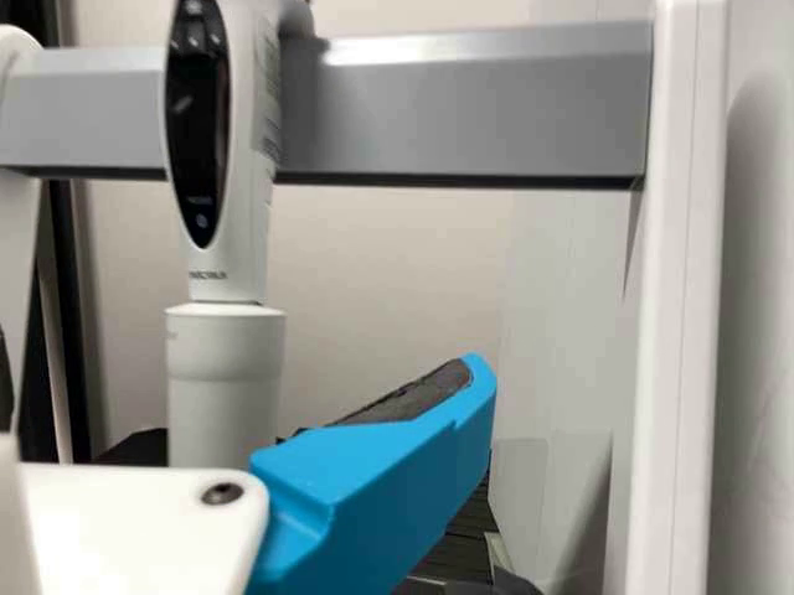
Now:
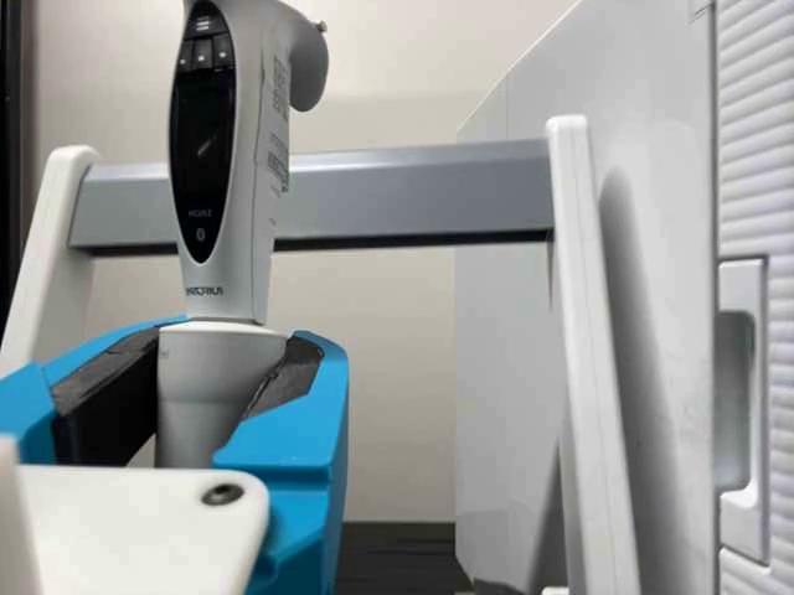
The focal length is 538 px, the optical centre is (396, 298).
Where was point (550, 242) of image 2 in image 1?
[637, 192]
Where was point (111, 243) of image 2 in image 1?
[42, 162]
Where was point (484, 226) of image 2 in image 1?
[535, 166]
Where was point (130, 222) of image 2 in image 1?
[63, 135]
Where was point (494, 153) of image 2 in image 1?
[564, 45]
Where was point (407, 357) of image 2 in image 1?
[459, 271]
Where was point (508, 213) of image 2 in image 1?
[574, 148]
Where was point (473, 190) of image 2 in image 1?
[524, 107]
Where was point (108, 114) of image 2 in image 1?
out of view
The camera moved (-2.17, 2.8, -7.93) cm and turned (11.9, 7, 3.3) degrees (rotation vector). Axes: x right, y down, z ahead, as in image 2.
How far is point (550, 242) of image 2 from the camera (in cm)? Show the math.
Same point in image 1: (637, 192)
Lens distortion: small
Corrected for the turn = (637, 192) rotated by (-11.9, -7, -3.3) degrees = (555, 296)
Disparity in y = 296 - 242 = 54 px
Pixels from centre = 296 - 298 = -2 px
Depth = (focal length * move down - pixels from centre * move ahead) / disparity = (538 * 2.8 - (-2) * (-7.93)) / 54 = (1506.4 - 15.86) / 54 = 1490.54 / 54 = 27.6 cm
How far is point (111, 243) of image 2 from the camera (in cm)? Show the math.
Same point in image 1: (42, 162)
Lens distortion: small
Corrected for the turn = (42, 162) rotated by (-11.9, -7, -3.3) degrees = (-54, 293)
Disparity in x = -54 - 111 = -165 px
Pixels from centre = -54 - 396 = -450 px
Depth = (focal length * move right - pixels from centre * move ahead) / disparity = (538 * (-2.17) - (-450) * (-7.93)) / (-165) = (-1167.46 - 3568.5) / (-165) = -4735.96 / (-165) = 28.7 cm
